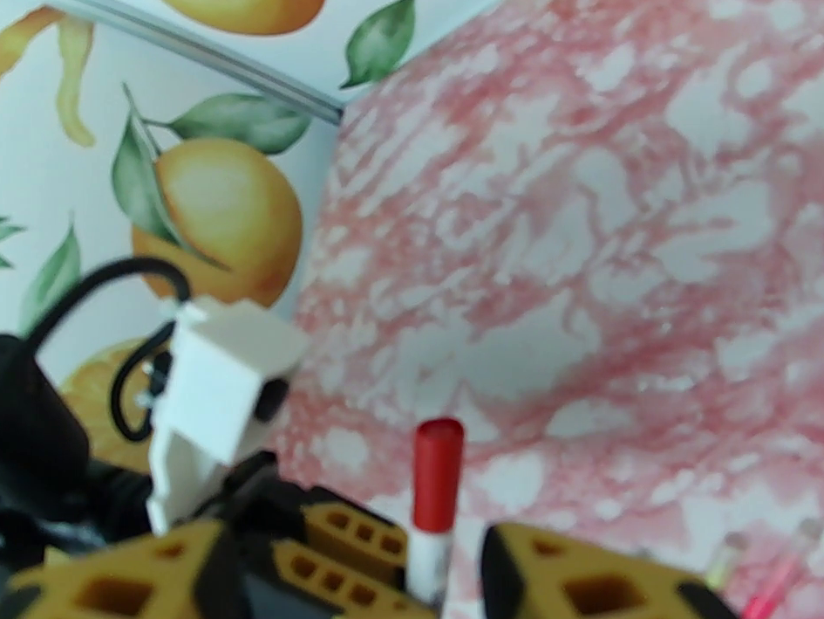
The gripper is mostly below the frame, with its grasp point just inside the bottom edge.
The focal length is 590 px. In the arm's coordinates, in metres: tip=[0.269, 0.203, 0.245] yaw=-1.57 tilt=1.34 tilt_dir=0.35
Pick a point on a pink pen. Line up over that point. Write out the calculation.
Pink pen: pixel (763, 603)
Spot straight below the gripper: (780, 544)
Gap right in the picture ≈ -0.010 m
Gap up in the picture ≈ -0.027 m
Picture right, in the arm's axes = (cos(yaw), sin(yaw)) = (cos(-1.57), sin(-1.57)) = (0.001, -1.000)
Picture up, in the arm's axes = (-sin(yaw), cos(yaw)) = (1.000, 0.001)
Move = gap right × picture right + gap up × picture up = -0.010 × (0.001, -1.000) + (-0.027) × (1.000, 0.001) = (-0.027, 0.010) m
Goal = tip + move = (0.269, 0.203) + (-0.027, 0.010) = (0.242, 0.213) m
Length of the move = √((-0.027)² + 0.010²) = 0.029 m
Already lined up (within 0.02 m)? 0.029 ≥ 0.02, so no
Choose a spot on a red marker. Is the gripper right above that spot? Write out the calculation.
Red marker: pixel (438, 451)
Spot straight below the gripper: (780, 544)
Gap right in the picture ≈ -0.043 m
Gap up in the picture ≈ 0.046 m
Picture right, in the arm's axes = (cos(yaw), sin(yaw)) = (cos(-1.57), sin(-1.57)) = (0.001, -1.000)
Picture up, in the arm's axes = (-sin(yaw), cos(yaw)) = (1.000, 0.001)
Move = gap right × picture right + gap up × picture up = -0.043 × (0.001, -1.000) + 0.046 × (1.000, 0.001) = (0.046, 0.043) m
Goal = tip + move = (0.269, 0.203) + (0.046, 0.043) = (0.315, 0.246) m
Length of the move = √(0.046² + 0.043²) = 0.063 m
Lined up (within 0.02 m)? 0.063 ≥ 0.02, so no
